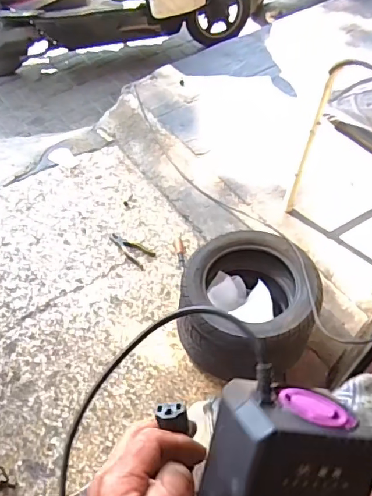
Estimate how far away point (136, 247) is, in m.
1.676
